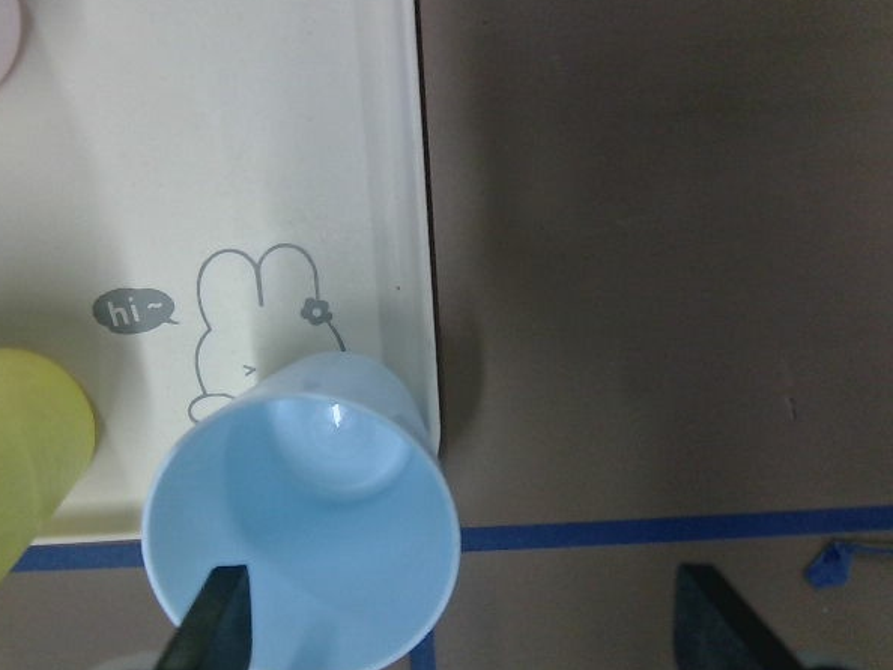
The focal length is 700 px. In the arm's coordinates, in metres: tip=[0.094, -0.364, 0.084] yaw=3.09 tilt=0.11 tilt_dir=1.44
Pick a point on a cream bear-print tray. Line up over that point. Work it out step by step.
Cream bear-print tray: pixel (232, 146)
Spot straight below the gripper: (452, 437)
Offset right in the image ≈ -0.071 m
Offset up in the image ≈ 0.100 m
Image right, in the arm's axes = (cos(yaw), sin(yaw)) = (cos(3.09), sin(3.09)) = (-0.999, 0.052)
Image up, in the arm's axes = (-sin(yaw), cos(yaw)) = (-0.052, -0.999)
Move = offset right × image right + offset up × image up = -0.071 × (-0.999, 0.052) + 0.100 × (-0.052, -0.999) = (0.066, -0.104) m
Goal = tip + move = (0.094, -0.364) + (0.066, -0.104) = (0.160, -0.468) m
Length of the move = √(0.066² + (-0.104)²) = 0.123 m
Lined up before the move (within 0.02 m)? 0.123 ≥ 0.02, so no
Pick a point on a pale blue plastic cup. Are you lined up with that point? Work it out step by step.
Pale blue plastic cup: pixel (299, 522)
Spot straight below the gripper: (452, 437)
Offset right in the image ≈ -0.050 m
Offset up in the image ≈ -0.019 m
Image right, in the arm's axes = (cos(yaw), sin(yaw)) = (cos(3.09), sin(3.09)) = (-0.999, 0.052)
Image up, in the arm's axes = (-sin(yaw), cos(yaw)) = (-0.052, -0.999)
Move = offset right × image right + offset up × image up = -0.050 × (-0.999, 0.052) + (-0.019) × (-0.052, -0.999) = (0.051, 0.016) m
Goal = tip + move = (0.094, -0.364) + (0.051, 0.016) = (0.145, -0.348) m
Length of the move = √(0.051² + 0.016²) = 0.053 m
Lined up (within 0.02 m)? 0.053 ≥ 0.02, so no
